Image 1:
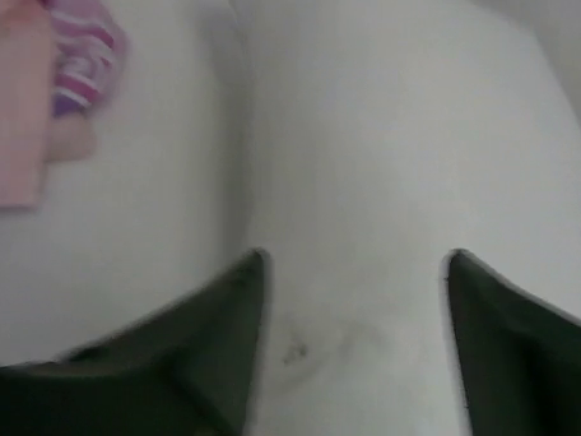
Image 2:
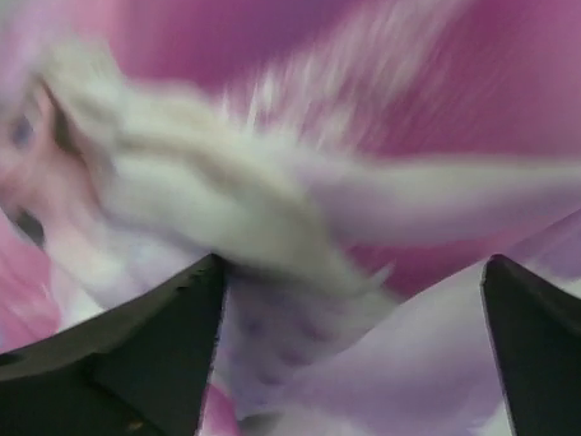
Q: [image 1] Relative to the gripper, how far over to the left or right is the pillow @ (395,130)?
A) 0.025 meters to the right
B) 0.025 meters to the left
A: A
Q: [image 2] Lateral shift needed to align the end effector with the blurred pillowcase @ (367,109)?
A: 0.004 meters to the right
